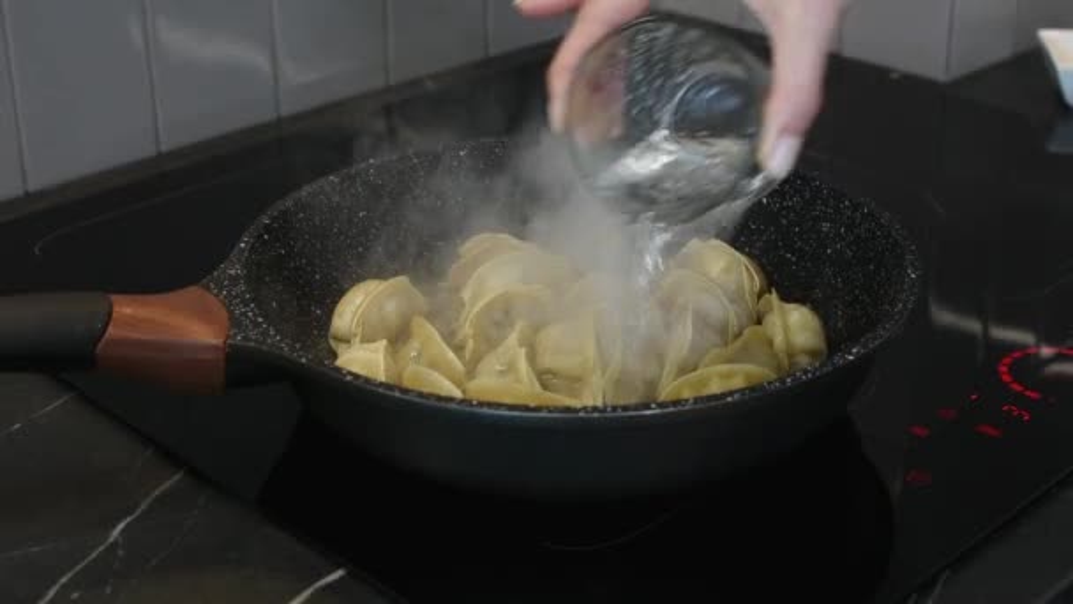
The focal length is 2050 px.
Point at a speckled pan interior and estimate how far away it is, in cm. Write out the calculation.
Position in the image: (477, 195)
Endpoints: (239, 248), (916, 264)
Size in pixels = sqrt((916 - 239)**2 + (264 - 248)**2) = 677 px
Physical size ~ 27.7 cm
Distance from the camera = focal length * physical size / size in pixels = 2050 * 27.7 / 677 = 83.9 cm
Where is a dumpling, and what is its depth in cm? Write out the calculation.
Position in the image: (715, 382)
Endpoints: (660, 392), (772, 371)
Size in pixels = sqrt((772 - 660)**2 + (392 - 371)**2) = 114 px
Physical size ~ 4.1 cm
Distance from the camera = focal length * physical size / size in pixels = 2050 * 4.1 / 114 = 73.7 cm
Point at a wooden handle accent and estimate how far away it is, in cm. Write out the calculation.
Position in the image: (168, 339)
Endpoints: (105, 334), (226, 345)
Size in pixels = sqrt((226 - 105)**2 + (345 - 334)**2) = 121 px
Physical size ~ 4.2 cm
Distance from the camera = focal length * physical size / size in pixels = 2050 * 4.2 / 121 = 71.2 cm
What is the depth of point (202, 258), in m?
0.912
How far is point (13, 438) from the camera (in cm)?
76.8
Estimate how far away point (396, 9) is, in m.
1.067
